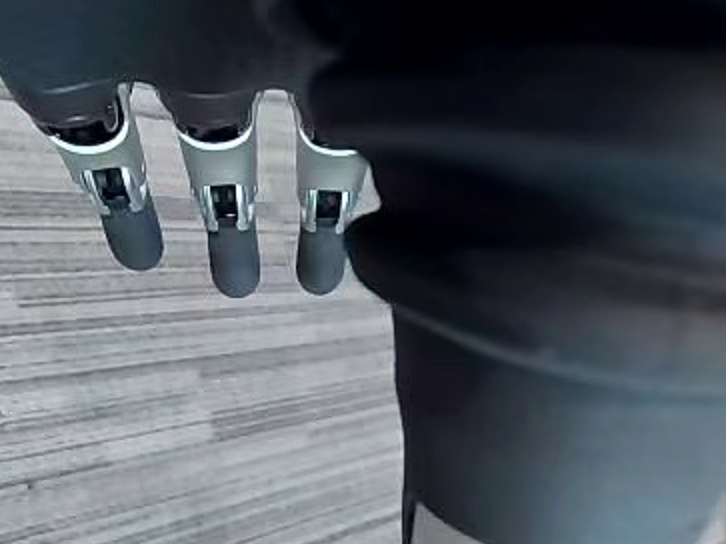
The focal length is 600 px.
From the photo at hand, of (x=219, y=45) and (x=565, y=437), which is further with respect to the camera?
(x=219, y=45)

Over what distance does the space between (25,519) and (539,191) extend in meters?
0.572

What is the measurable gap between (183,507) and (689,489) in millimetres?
570

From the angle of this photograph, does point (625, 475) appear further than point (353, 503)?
No

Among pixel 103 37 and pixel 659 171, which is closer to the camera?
pixel 659 171

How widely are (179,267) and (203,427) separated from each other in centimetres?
16.6

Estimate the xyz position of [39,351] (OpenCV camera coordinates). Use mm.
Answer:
(-291, 71, 532)

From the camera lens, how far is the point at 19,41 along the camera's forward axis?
89 millimetres

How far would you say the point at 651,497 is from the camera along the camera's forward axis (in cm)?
6.9

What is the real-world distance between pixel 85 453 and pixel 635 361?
1.864 ft

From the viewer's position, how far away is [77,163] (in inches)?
5.35

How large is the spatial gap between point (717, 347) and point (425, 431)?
0.110 feet

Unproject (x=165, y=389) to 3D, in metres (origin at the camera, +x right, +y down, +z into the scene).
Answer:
(-0.196, 0.116, 0.582)

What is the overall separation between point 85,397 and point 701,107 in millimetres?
578

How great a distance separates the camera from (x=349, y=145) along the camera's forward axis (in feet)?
0.249

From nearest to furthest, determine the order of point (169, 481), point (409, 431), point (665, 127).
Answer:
point (665, 127)
point (409, 431)
point (169, 481)

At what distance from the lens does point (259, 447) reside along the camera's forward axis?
620mm

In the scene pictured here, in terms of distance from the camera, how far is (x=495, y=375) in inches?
2.51

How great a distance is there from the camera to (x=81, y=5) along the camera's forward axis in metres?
0.083

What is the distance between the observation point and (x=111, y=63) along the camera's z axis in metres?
0.095

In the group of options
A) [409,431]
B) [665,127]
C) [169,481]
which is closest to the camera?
[665,127]

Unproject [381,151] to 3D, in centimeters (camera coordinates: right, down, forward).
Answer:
(0.2, -1.3, 7.0)

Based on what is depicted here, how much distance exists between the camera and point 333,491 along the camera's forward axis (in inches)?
25.77
